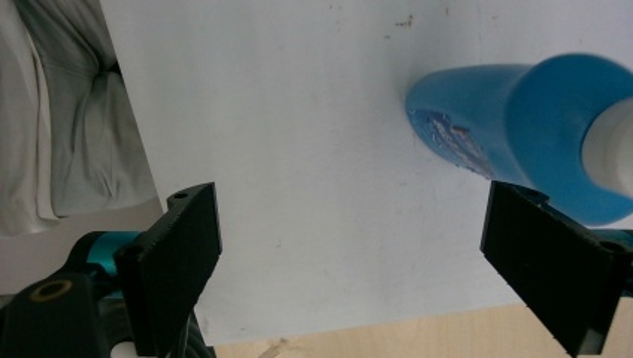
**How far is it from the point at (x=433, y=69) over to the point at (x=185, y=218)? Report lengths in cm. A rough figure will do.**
Around 25 cm, point to point.

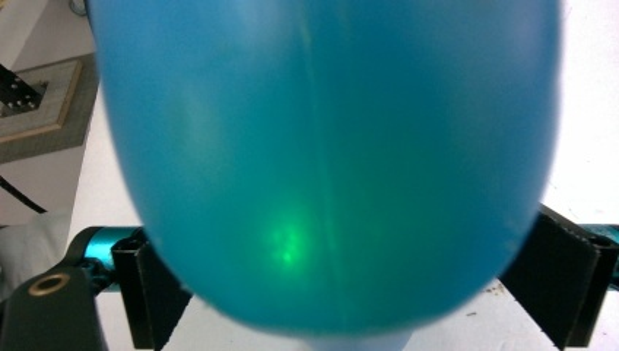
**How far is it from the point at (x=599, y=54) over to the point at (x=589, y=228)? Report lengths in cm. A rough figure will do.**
Around 24 cm, point to point.

